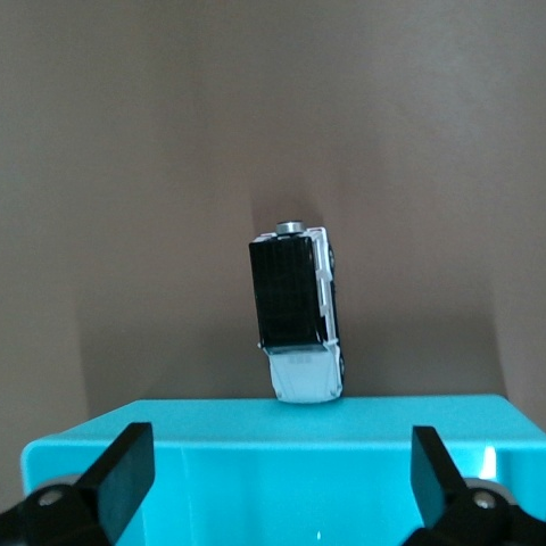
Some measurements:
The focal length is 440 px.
Ignoring sideways offset, the cyan bin at column 253, row 471 is ahead of the fingertips along the approach axis by 11.1 centimetres.
The sideways correction needed to align the end effector with the cyan bin at column 253, row 471 is 2.8 centimetres to the left.
On the wrist cam picture, the cyan bin at column 253, row 471 is away from where the fingers aim, vertically, by 8.0 centimetres down.
